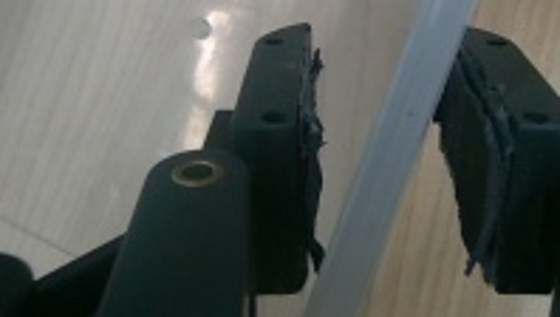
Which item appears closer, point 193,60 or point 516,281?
point 516,281

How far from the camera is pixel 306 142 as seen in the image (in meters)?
0.087

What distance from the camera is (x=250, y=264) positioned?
6.9 cm

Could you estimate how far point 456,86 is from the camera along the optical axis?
0.095 meters

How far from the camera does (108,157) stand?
7.15 inches

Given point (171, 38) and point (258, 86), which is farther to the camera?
point (171, 38)

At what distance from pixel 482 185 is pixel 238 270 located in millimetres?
38

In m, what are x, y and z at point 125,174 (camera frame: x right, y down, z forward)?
(-0.043, 0.004, 0.180)

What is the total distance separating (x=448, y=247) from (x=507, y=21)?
6.1 cm

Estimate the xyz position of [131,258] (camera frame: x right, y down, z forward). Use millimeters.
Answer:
(-15, 10, 66)

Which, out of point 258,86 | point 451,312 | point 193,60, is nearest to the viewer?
point 258,86

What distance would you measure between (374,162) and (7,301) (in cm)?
4.8

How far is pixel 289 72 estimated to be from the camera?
0.098 m

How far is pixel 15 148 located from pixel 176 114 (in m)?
0.051

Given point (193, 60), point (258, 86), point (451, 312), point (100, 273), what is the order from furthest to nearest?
point (193, 60) → point (451, 312) → point (258, 86) → point (100, 273)

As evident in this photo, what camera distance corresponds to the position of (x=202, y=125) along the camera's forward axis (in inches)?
6.89

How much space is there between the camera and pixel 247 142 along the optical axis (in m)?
0.083

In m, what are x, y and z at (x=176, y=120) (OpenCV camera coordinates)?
(-0.029, -0.011, 0.177)

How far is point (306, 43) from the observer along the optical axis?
11.3cm

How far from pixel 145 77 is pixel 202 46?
0.74 inches

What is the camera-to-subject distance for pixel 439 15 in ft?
0.277

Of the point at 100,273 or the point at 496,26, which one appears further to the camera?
the point at 496,26
